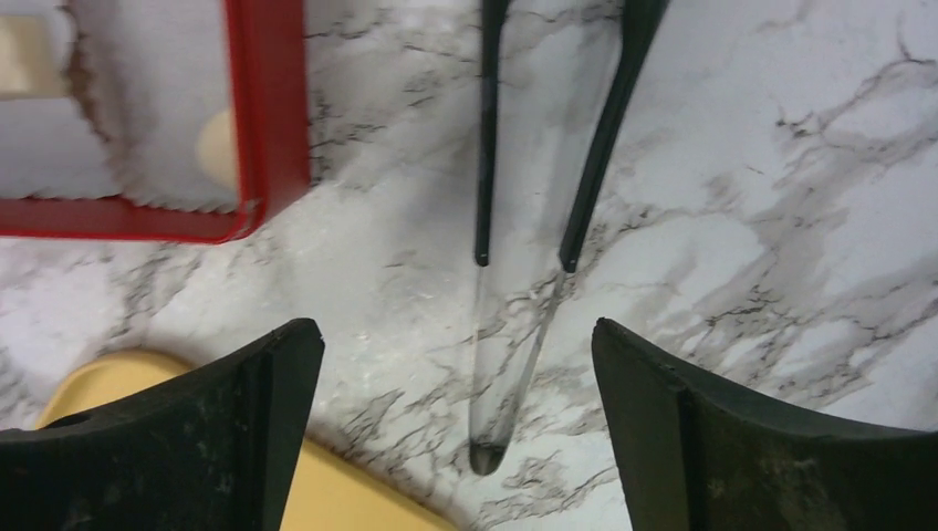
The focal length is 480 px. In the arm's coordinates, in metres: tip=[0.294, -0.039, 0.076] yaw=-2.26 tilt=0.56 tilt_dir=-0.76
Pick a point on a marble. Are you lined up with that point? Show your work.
Marble: at (760, 253)
Where the gripper would land: (454, 265)
Gap right in the image ≈ 0.139 m
Gap up in the image ≈ 0.002 m
Image right, in the arm's axes = (cos(yaw), sin(yaw)) = (cos(-2.26), sin(-2.26)) = (-0.636, -0.772)
Image up, in the arm's axes = (-sin(yaw), cos(yaw)) = (0.772, -0.636)
Move = gap right × image right + gap up × image up = 0.139 × (-0.636, -0.772) + 0.002 × (0.772, -0.636) = (-0.087, -0.109) m
Goal = tip + move = (0.294, -0.039) + (-0.087, -0.109) = (0.207, -0.148) m
Length of the move = √((-0.087)² + (-0.109)²) = 0.139 m
Lined up (within 0.02 m)? 0.139 ≥ 0.02, so no
